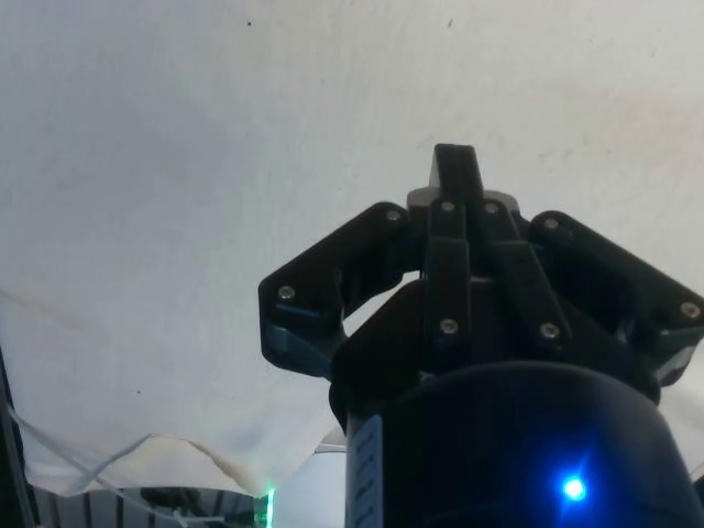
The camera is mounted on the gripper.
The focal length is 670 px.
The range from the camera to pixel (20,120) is 43 cm.
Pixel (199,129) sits 44 cm from the camera.
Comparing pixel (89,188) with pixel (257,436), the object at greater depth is pixel (257,436).
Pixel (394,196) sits 48 cm from the camera.
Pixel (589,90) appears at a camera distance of 43 cm.
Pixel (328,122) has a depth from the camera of 44 cm.
